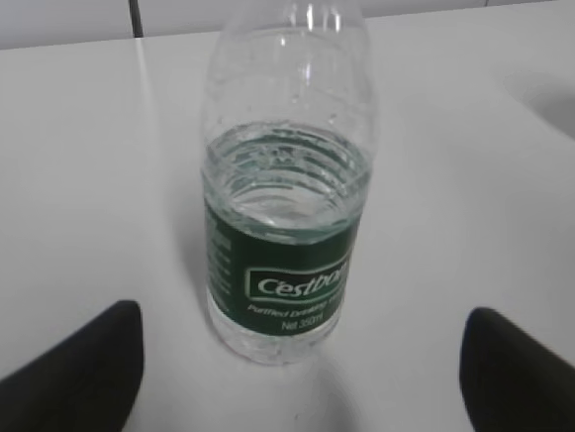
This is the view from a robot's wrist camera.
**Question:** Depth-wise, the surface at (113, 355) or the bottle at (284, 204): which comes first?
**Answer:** The surface at (113, 355)

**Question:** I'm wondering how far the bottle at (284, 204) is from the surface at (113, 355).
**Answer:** 7 centimetres

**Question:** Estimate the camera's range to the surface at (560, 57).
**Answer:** 46 centimetres

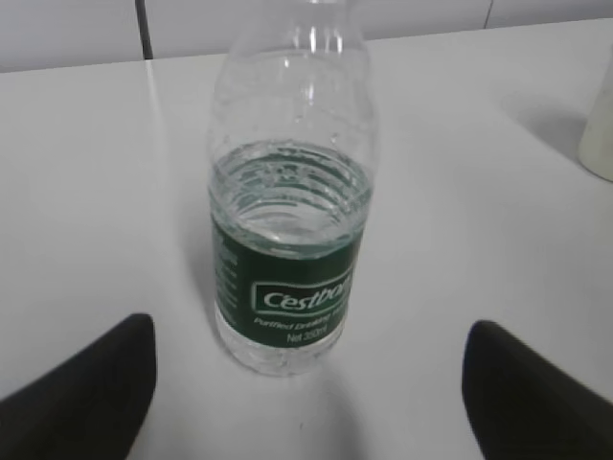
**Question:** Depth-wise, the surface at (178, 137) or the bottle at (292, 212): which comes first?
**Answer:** The bottle at (292, 212)

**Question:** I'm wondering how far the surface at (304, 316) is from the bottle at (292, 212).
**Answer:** 4 centimetres

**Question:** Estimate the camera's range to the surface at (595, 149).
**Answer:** 34 centimetres

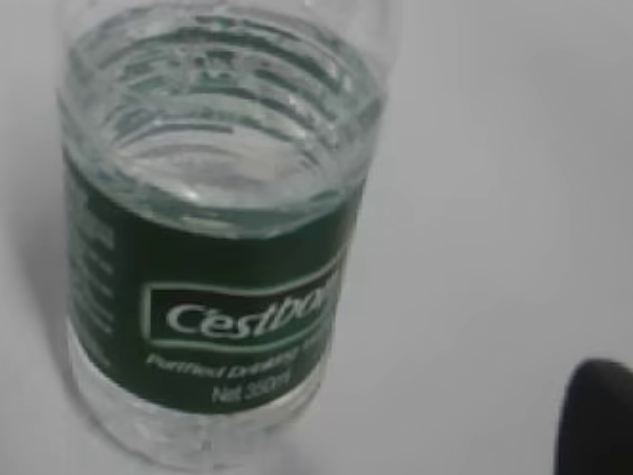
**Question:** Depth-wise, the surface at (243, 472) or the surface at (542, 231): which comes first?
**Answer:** The surface at (243, 472)

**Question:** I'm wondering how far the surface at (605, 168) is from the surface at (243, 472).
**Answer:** 16 centimetres

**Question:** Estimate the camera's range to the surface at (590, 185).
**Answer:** 30 centimetres

